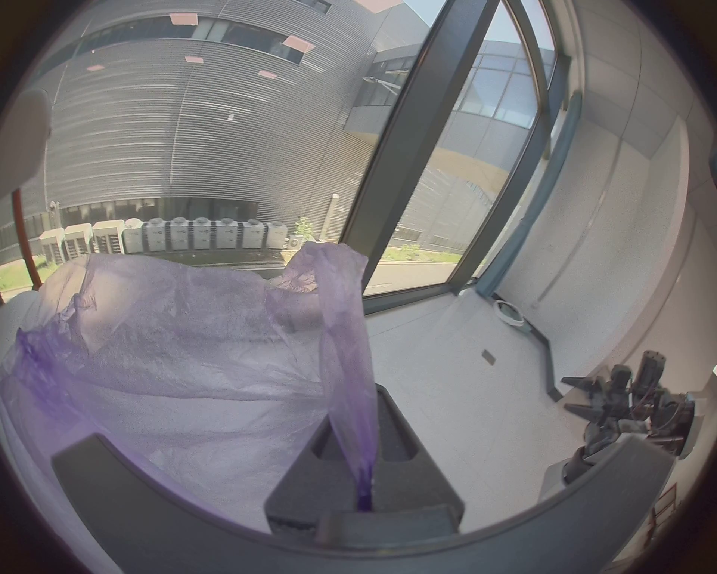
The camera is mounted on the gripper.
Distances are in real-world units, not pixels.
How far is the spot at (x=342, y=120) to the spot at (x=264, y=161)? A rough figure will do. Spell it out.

ten inches

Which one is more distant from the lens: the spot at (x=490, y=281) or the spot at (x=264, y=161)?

the spot at (x=490, y=281)

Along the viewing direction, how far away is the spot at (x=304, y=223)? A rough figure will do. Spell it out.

twenty-five inches

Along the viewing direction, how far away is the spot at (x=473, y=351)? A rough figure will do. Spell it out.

forty-six inches

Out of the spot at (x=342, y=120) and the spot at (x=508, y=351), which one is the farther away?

the spot at (x=508, y=351)

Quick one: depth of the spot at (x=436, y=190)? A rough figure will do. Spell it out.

thirty-six inches

